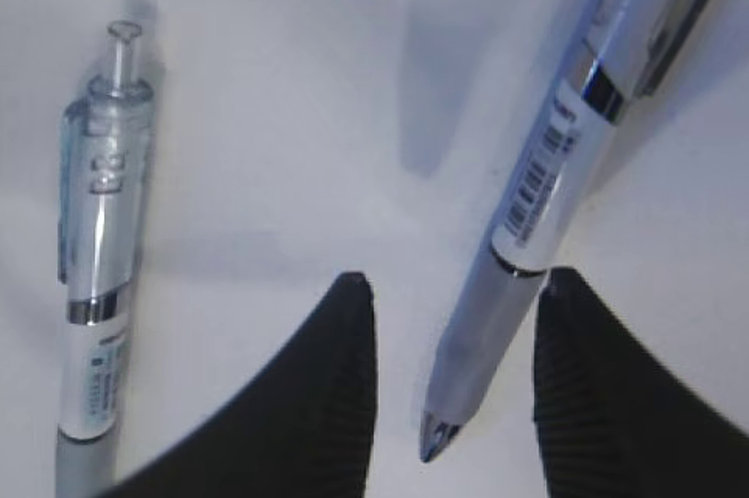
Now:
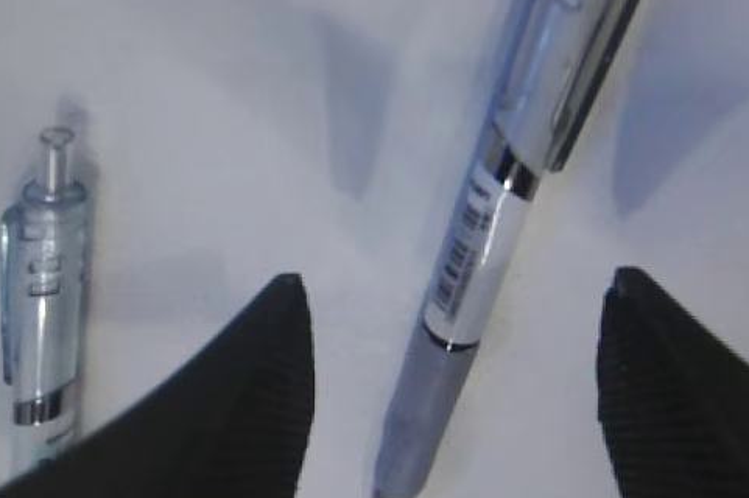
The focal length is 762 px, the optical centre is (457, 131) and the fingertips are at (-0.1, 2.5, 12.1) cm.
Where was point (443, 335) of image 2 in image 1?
[510, 260]
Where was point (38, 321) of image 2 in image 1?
[97, 220]
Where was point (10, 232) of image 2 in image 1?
[73, 127]
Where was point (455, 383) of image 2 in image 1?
[520, 308]
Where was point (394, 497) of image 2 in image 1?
[447, 420]
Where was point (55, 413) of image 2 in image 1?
[109, 314]
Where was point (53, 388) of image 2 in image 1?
[108, 289]
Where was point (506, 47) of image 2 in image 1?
out of view
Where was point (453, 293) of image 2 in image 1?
[527, 217]
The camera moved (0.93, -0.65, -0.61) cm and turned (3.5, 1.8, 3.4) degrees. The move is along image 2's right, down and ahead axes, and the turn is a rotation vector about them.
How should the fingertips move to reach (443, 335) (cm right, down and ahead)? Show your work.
In image 1: (510, 260)
Lens distortion: small
Corrected for the turn = (510, 260) rotated by (-3.5, -1.8, -3.4) degrees = (496, 305)
Parallax in x = 496 - 443 = 53 px
Pixels from centre = 496 - 457 = 39 px
Depth = (focal length × move right - pixels from centre × move ahead) / parallax = (762 × 0.93 - 39 × (-0.61)) / 53 = (708.66 - (-23.79)) / 53 = 732.45 / 53 = 13.8 cm
Right of the camera = (x - centre x) × depth / focal length = (443 - 457) × 13.8 / 762 = -0.3 cm
Down from the camera = (y - centre y) × depth / focal length = (335 - 131) × 13.8 / 762 = 3.7 cm
From the fingertips = (right, down, depth) - fingertips = (-0.3, 3.7, 13.8) - (-0.1, 2.5, 12.1) = (-0.2, 1.2, 1.7) cm
If I closed now, would that point be between the fingertips? maybe
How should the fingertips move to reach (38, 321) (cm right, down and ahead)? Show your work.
In image 1: (97, 220)
Lens distortion: small
Corrected for the turn = (97, 220) rotated by (-3.5, -1.8, -3.4) degrees = (71, 292)
Parallax in x = 71 - 38 = 33 px
Pixels from centre = 71 - 457 = -386 px
Depth = (focal length × move right - pixels from centre × move ahead) / parallax = (762 × 0.93 - (-386) × (-0.61)) / 33 = (708.66 - 235.46) / 33 = 473.2 / 33 = 14.3 cm
Right of the camera = (x - centre x) × depth / focal length = (38 - 457) × 14.3 / 762 = -7.9 cm
Down from the camera = (y - centre y) × depth / focal length = (321 - 131) × 14.3 / 762 = 3.6 cm
From the fingertips = (right, down, depth) - fingertips = (-7.9, 3.6, 14.3) - (-0.1, 2.5, 12.1) = (-7.8, 1.1, 2.2) cm
If I closed now, would that point be between the fingertips? no
